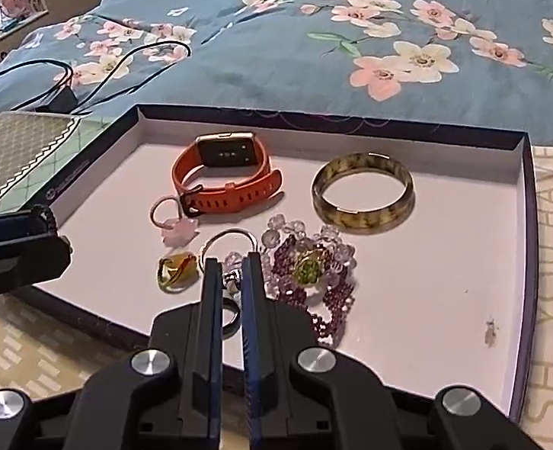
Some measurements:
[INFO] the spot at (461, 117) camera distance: 45.5cm
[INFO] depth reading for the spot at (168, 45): 87.0cm
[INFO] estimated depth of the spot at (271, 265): 25.4cm
